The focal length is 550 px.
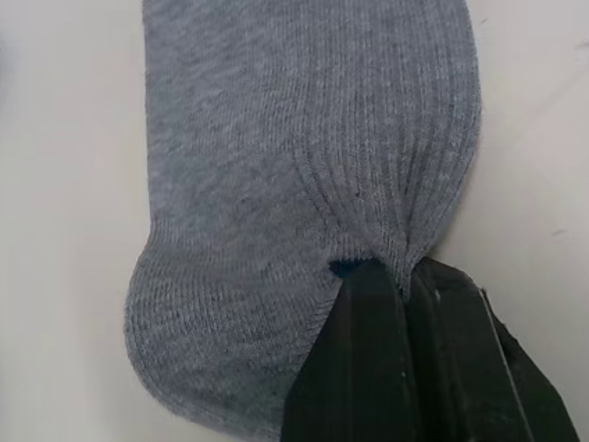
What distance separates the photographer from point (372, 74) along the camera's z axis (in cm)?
10.5

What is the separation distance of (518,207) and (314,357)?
0.049 meters

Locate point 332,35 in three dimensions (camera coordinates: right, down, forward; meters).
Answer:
(0.008, -0.038, 0.112)

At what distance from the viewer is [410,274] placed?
8.7 cm

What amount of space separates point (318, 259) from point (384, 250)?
1.3 centimetres

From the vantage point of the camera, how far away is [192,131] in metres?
0.124

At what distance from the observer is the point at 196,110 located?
0.412 feet

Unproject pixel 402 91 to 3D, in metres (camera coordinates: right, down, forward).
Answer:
(0.020, -0.025, 0.102)

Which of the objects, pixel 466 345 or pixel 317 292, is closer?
pixel 466 345

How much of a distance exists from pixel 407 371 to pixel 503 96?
0.194ft

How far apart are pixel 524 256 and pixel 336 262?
0.109 feet

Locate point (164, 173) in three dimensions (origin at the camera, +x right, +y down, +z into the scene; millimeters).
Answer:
(-29, -11, 127)

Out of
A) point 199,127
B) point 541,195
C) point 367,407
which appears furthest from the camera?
point 199,127

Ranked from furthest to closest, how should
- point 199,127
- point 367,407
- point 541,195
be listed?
point 199,127
point 541,195
point 367,407

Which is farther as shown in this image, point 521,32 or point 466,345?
point 521,32

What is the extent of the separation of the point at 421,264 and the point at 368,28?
5.1cm

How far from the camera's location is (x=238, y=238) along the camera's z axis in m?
0.110

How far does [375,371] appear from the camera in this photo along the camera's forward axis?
0.063m

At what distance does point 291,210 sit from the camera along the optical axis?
0.344 feet

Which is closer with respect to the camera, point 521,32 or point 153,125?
point 521,32

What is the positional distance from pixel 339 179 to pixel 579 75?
0.049 meters

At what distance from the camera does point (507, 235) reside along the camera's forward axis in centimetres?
9.4

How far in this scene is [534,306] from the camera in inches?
3.57
